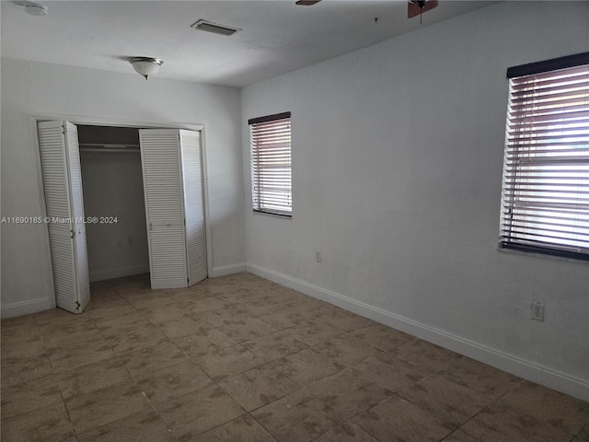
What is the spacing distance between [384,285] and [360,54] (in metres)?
2.17

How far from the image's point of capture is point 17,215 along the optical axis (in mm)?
3855

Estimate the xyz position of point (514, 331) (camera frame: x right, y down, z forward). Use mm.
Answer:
(1542, 776, 2641)

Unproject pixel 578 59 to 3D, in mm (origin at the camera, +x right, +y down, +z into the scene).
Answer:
(1680, -956, 2234)

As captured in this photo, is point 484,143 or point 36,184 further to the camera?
point 36,184

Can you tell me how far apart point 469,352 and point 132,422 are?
2408 millimetres

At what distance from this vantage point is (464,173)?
9.28 feet

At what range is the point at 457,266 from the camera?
293 centimetres

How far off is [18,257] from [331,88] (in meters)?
3.66

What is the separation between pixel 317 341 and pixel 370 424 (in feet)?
3.61

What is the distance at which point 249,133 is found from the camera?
5145mm

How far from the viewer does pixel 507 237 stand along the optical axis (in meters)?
2.68

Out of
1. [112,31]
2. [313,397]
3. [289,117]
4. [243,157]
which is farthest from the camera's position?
[243,157]

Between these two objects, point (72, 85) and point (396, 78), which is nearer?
point (396, 78)

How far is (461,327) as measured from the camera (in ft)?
9.68

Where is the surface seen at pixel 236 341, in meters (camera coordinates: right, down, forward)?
(-0.50, 1.04, 3.26)

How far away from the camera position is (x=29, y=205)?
3.91m

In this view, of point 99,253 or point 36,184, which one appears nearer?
point 36,184

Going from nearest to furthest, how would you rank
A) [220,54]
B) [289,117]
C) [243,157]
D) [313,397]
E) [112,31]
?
1. [313,397]
2. [112,31]
3. [220,54]
4. [289,117]
5. [243,157]

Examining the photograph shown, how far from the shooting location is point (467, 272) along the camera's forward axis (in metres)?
2.87

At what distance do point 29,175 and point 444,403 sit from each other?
4.27 metres

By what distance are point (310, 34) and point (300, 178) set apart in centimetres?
166

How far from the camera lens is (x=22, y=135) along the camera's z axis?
381 centimetres
